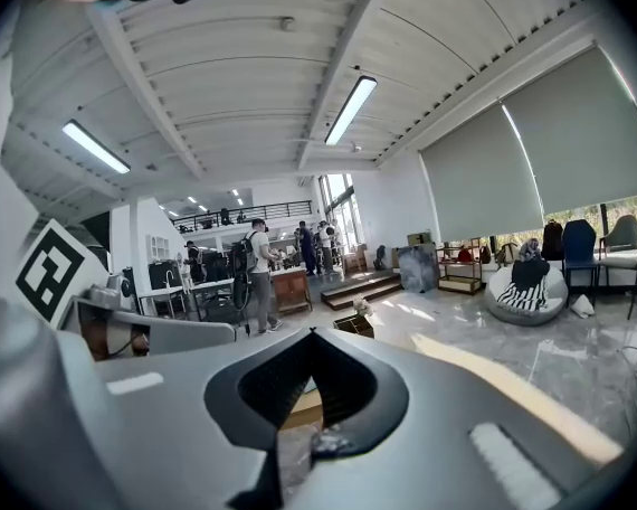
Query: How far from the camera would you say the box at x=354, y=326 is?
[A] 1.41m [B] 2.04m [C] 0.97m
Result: C
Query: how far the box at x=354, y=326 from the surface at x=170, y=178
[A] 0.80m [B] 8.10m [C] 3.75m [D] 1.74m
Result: C
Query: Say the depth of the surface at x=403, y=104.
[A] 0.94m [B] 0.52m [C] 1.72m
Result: C
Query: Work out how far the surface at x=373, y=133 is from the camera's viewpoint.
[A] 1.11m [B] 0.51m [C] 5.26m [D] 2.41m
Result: D
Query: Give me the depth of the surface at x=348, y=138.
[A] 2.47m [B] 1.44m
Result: A
